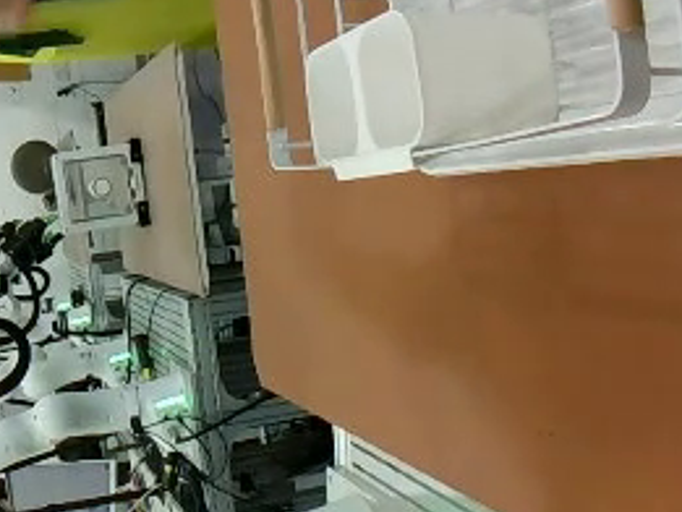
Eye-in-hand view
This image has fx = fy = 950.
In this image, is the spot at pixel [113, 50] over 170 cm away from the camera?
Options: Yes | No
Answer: Yes
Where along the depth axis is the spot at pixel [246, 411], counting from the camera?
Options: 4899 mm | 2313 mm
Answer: 2313 mm
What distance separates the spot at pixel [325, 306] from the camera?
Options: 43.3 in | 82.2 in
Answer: 43.3 in
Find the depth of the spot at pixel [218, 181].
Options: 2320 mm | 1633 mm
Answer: 2320 mm
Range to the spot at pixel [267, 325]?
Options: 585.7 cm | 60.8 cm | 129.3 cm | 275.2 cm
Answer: 129.3 cm
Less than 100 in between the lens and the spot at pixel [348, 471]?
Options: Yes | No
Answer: Yes
